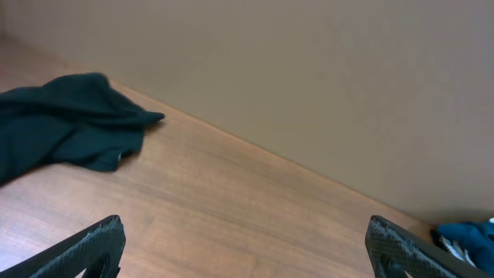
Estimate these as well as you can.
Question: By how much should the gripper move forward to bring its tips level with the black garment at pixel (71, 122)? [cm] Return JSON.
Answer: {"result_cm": 29.3}

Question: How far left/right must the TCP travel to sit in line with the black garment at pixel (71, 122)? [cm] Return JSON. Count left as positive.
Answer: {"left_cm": 27.9}

